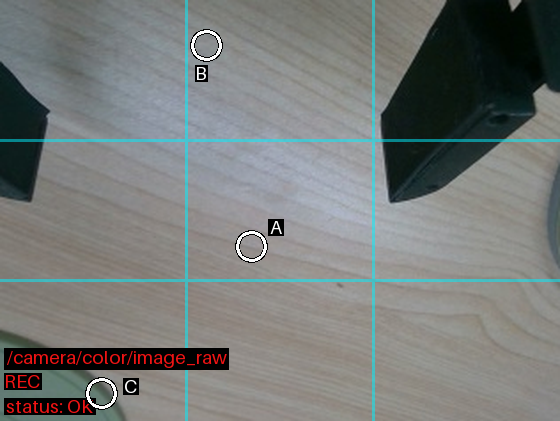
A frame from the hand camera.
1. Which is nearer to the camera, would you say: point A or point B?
point B
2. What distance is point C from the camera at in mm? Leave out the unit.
168
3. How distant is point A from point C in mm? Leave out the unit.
99
